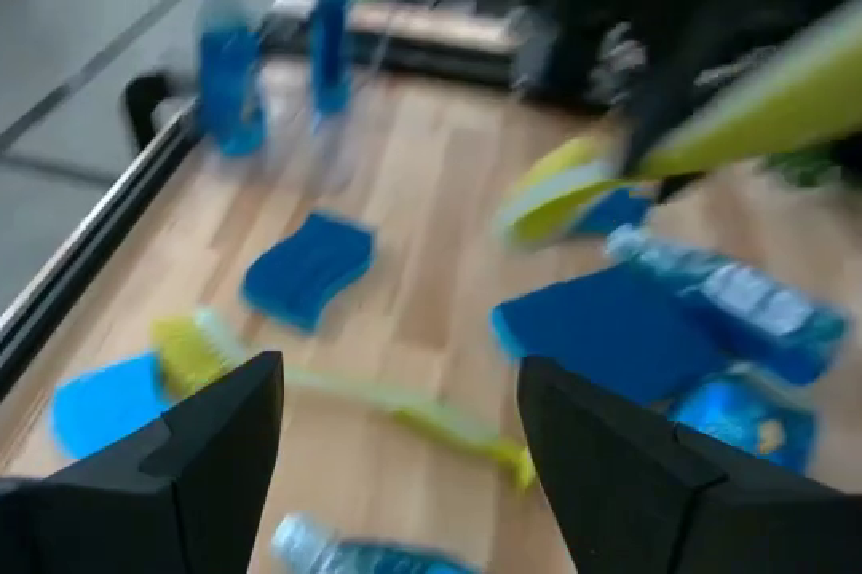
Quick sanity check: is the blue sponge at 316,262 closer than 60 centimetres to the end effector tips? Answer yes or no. Yes.
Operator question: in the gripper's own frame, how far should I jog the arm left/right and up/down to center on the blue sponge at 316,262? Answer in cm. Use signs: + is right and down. [-4.9, 6.2]
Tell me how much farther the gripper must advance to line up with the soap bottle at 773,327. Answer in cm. 23.4
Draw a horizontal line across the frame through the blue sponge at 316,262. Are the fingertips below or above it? Below.
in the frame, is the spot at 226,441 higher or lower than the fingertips Lower.
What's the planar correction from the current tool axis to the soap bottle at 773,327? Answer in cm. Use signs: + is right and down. [27.7, 9.0]
